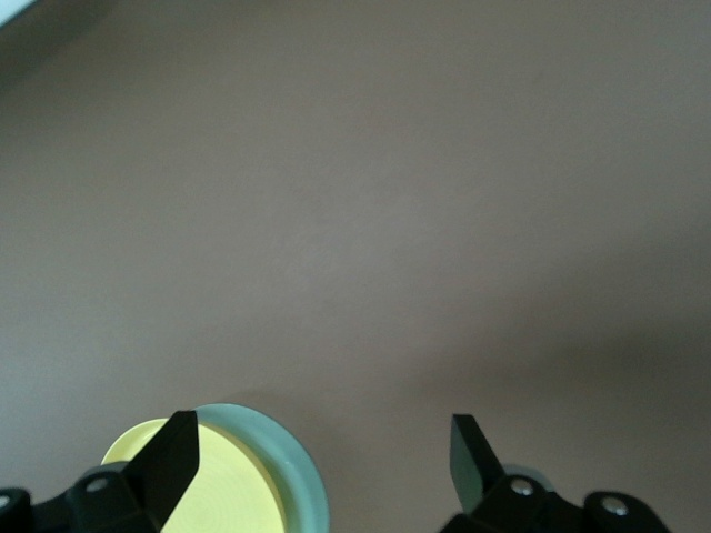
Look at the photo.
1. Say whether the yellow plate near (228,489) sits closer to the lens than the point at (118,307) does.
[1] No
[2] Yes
2
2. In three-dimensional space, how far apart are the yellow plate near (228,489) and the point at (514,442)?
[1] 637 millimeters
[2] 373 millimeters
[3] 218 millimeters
3
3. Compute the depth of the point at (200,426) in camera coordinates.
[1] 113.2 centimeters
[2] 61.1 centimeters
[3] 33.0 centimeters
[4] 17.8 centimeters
3
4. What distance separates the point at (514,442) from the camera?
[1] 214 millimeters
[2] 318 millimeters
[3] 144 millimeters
2
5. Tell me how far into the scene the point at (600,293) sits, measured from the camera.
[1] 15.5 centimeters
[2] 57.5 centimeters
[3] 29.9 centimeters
3
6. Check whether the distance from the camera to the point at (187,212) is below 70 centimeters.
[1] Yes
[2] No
1
